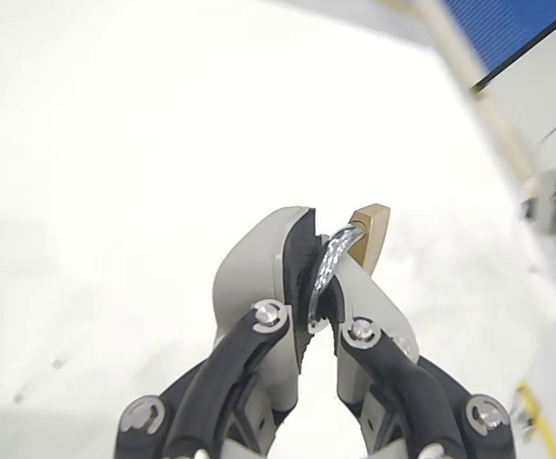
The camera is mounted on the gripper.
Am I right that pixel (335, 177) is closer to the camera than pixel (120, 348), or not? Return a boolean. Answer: False
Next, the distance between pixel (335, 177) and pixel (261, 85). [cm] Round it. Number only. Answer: 12
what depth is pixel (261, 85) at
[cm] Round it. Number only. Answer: 38
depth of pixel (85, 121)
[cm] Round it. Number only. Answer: 27
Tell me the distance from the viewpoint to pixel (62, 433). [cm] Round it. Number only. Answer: 19
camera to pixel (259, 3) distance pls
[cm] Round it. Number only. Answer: 44
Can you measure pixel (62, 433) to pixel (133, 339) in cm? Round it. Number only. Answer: 6
